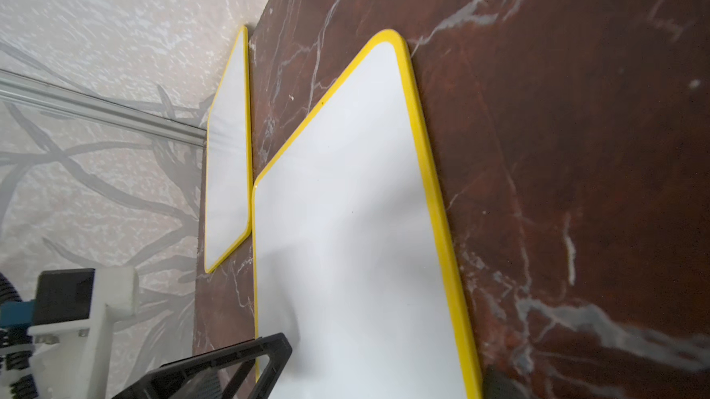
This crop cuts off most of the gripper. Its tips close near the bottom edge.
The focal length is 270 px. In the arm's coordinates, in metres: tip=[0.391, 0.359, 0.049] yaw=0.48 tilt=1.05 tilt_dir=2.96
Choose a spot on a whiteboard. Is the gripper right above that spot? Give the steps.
Whiteboard: at (228, 155)
Spot straight below the gripper: (420, 360)
Gap right in the picture ≈ -0.327 m
Gap up in the picture ≈ 0.176 m
Picture right, in the arm's axes = (cos(yaw), sin(yaw)) = (cos(0.48), sin(0.48)) = (0.887, 0.462)
Picture up, in the arm's axes = (-sin(yaw), cos(yaw)) = (-0.462, 0.887)
Move = gap right * picture right + gap up * picture up = -0.327 * (0.887, 0.462) + 0.176 * (-0.462, 0.887) = (-0.371, 0.005) m
Goal = tip + move = (0.391, 0.359) + (-0.371, 0.005) = (0.020, 0.364) m
Length of the move = sqrt((-0.371)^2 + 0.005^2) = 0.371 m
Lined up (within 0.02 m)? 0.371 >= 0.02, so no
